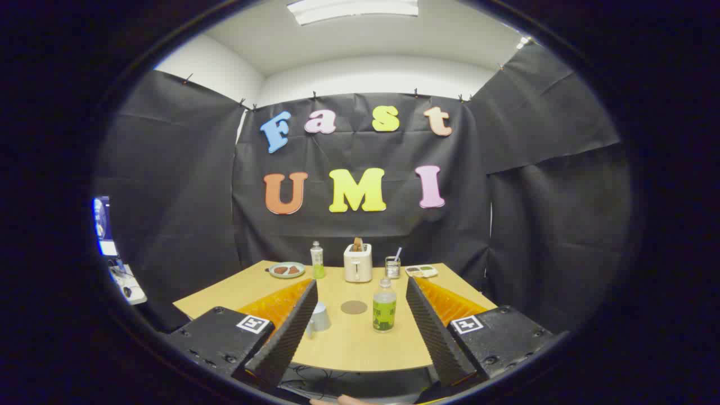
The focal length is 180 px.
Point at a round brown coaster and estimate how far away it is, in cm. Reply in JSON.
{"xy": [354, 307], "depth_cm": 53.8}
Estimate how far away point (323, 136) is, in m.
1.125
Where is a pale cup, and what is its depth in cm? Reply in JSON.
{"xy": [320, 316], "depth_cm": 38.7}
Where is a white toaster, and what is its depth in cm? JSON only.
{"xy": [358, 262], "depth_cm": 76.0}
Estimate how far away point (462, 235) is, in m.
1.028
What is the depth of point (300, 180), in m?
1.105
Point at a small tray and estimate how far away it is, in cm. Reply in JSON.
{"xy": [422, 271], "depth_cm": 82.1}
